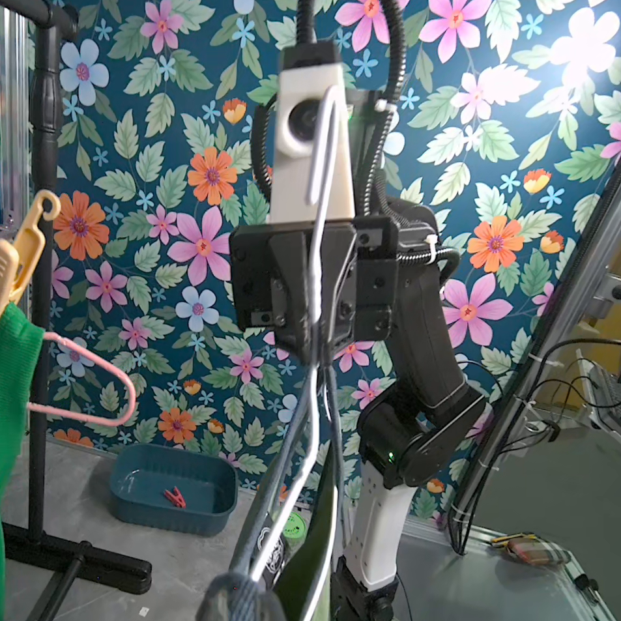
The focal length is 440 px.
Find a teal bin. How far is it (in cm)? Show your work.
Location: (150, 468)
Opposite edges: (110, 478), (235, 500)
Size in the image = sqrt((235 - 110)^2 + (500 - 478)^2) = 127 px
Real size ≈ 25.8 cm
Depth = focal length * real size / size in the image = 440 * 25.8 / 127 = 89.4 cm
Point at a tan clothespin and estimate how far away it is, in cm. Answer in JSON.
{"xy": [11, 261], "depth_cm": 20.9}
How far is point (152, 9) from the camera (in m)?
0.71
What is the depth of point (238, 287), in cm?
27.7
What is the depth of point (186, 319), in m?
0.92
